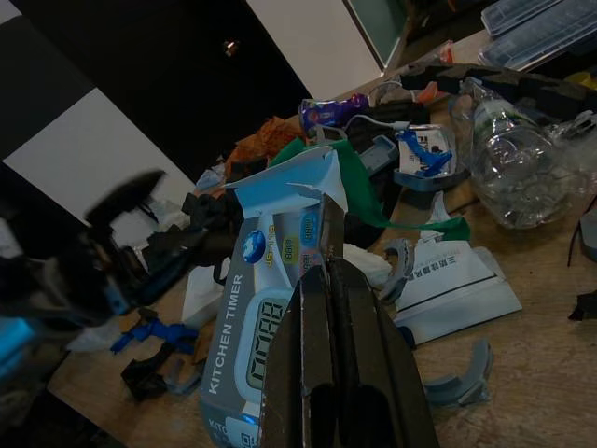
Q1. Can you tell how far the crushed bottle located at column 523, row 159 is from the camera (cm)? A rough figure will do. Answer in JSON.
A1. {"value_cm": 25}

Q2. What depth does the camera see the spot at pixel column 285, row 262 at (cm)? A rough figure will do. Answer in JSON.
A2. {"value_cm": 13}

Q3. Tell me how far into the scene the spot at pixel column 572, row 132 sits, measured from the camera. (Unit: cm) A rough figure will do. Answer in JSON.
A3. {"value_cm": 24}

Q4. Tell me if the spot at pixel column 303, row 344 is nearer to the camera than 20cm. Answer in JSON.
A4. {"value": true}

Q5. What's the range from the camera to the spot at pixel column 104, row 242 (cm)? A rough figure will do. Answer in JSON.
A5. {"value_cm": 28}

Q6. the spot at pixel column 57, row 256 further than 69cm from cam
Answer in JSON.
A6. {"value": false}

